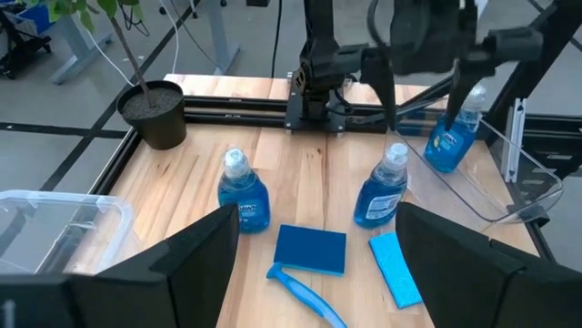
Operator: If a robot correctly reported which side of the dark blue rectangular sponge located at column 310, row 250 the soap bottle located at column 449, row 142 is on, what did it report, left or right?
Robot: Right
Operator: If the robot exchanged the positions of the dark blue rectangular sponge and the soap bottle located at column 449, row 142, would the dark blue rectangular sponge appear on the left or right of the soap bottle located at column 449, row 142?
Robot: Right
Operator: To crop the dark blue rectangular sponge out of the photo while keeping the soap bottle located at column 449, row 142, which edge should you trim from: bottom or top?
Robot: Bottom
